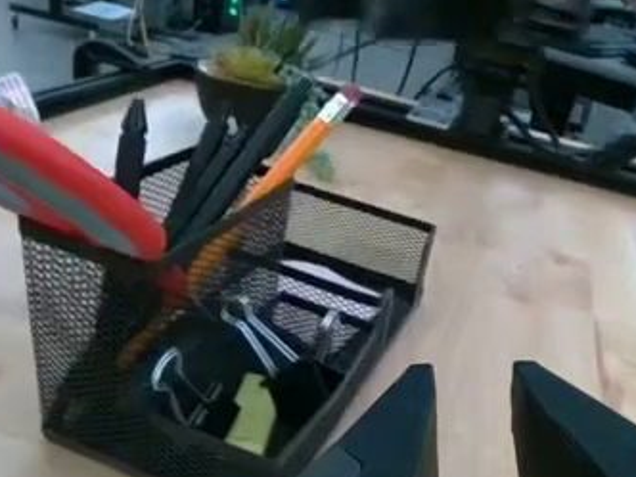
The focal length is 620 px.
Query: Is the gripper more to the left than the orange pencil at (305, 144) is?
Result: no
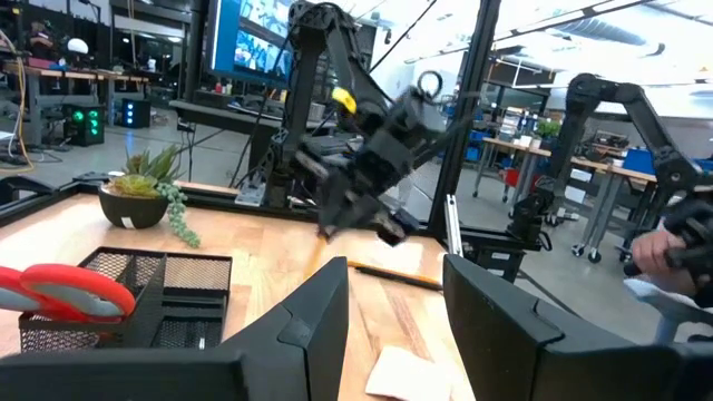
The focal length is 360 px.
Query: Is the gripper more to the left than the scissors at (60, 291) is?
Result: no
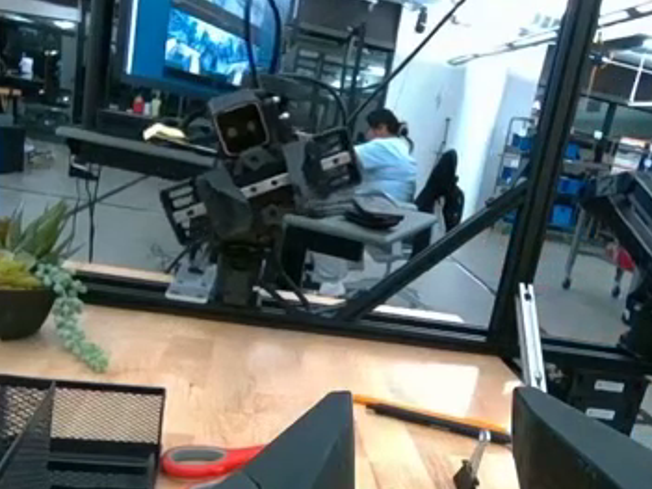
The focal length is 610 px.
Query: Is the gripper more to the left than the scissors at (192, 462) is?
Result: no
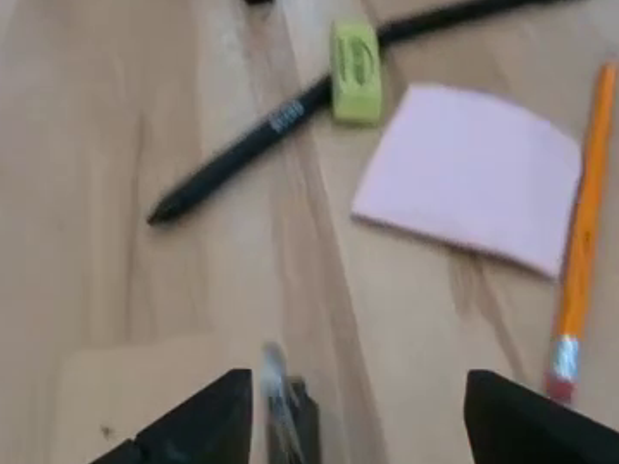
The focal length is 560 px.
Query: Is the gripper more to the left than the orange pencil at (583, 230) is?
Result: yes
